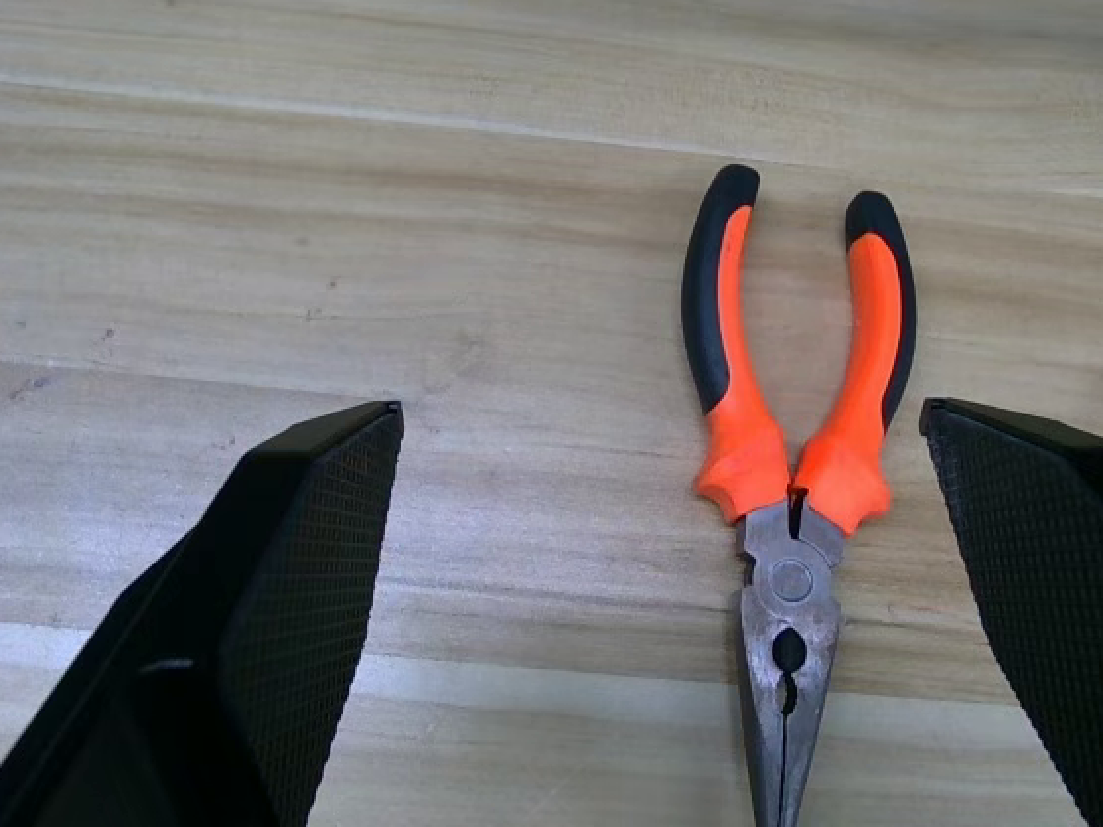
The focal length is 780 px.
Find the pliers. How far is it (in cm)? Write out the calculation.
Pixel: (794, 522)
Endpoints: (703, 496), (890, 496)
Size in the image = 890 - 703 = 187 px
Physical size ≈ 4.5 cm
Distance from the camera = focal length · physical size / size in the image = 780 · 4.5 / 187 = 18.8 cm
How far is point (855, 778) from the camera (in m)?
0.178
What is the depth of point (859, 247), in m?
0.219
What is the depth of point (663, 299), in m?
0.216
